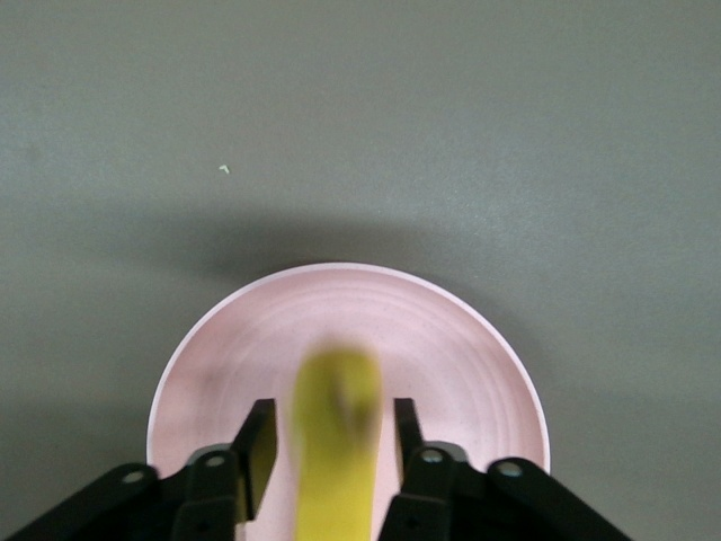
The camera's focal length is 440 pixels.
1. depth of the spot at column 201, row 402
Roughly 8.9 inches.
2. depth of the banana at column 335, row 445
Roughly 8.1 inches.
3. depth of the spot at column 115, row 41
Roughly 8.9 inches.
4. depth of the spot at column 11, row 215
Roughly 9.3 inches.
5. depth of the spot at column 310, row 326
Roughly 8.8 inches.
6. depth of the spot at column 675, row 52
Roughly 8.4 inches.
